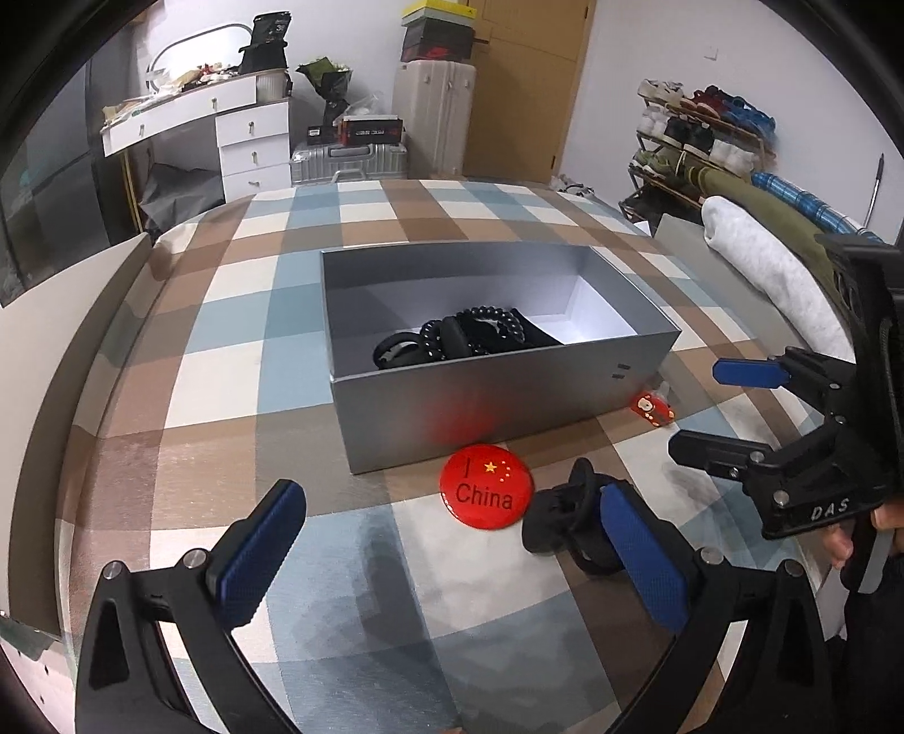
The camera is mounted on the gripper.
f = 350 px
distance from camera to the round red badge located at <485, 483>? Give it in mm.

Roughly 156 millimetres.

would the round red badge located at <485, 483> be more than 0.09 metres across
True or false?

False.

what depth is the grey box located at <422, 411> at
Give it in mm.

138 millimetres or so.

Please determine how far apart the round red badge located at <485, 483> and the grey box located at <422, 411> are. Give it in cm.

Roughly 4.8 centimetres.

